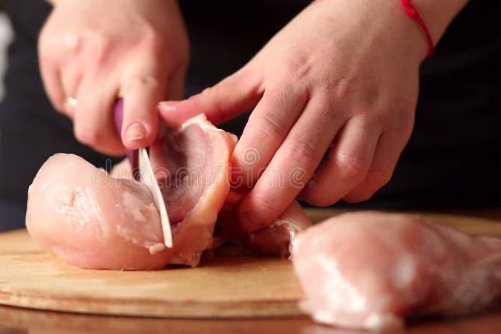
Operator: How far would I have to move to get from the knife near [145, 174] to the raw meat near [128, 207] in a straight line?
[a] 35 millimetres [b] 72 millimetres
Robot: [b] 72 millimetres
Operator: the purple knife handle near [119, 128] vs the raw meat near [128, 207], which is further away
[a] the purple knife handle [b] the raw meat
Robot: [a] the purple knife handle
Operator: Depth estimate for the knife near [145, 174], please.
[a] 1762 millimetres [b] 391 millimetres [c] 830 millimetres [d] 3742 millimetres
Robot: [c] 830 millimetres
